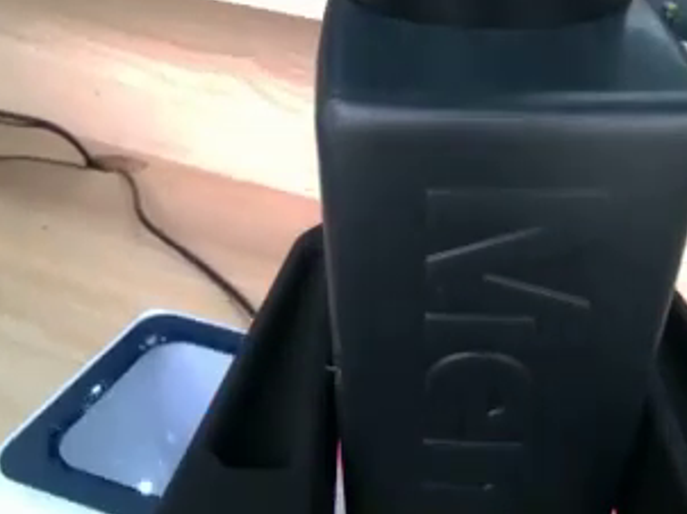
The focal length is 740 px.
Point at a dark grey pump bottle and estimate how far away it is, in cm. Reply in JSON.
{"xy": [517, 101], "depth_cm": 6.2}
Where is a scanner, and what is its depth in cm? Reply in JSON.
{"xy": [476, 351], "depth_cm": 7.8}
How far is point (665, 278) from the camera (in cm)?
7.2
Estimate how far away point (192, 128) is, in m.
0.626
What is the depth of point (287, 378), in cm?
9.3
